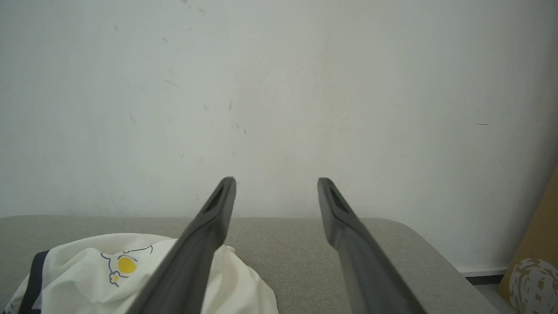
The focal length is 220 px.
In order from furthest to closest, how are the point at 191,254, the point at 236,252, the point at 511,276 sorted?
the point at 511,276, the point at 236,252, the point at 191,254

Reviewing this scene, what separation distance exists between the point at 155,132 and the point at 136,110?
0.236 ft

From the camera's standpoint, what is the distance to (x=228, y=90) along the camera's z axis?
1.775ft

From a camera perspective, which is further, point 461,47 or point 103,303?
point 461,47

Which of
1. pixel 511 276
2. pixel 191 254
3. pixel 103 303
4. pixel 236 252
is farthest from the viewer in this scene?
pixel 511 276

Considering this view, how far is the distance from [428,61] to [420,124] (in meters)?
0.155

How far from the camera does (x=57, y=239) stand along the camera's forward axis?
16.29 inches

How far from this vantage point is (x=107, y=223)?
48.4 cm

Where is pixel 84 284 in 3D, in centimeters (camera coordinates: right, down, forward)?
(-21.1, 14.2, 22.7)

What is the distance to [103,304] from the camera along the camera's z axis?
21.8 centimetres

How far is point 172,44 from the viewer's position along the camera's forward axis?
1.691 ft

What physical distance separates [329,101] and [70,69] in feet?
2.197

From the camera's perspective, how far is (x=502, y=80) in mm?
517

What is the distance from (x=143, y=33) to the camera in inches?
20.06

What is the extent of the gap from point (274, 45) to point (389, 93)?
30.8 centimetres

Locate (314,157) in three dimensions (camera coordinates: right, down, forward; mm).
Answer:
(102, 3, 580)

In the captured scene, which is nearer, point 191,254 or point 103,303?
point 191,254

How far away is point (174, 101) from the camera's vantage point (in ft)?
1.810

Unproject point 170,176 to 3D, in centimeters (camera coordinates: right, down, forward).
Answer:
(-30.3, 5.9, 61.4)

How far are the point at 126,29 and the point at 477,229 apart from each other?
113.0 cm

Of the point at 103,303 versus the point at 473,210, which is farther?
the point at 473,210

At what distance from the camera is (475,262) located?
676 mm

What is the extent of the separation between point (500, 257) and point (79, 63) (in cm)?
138.0
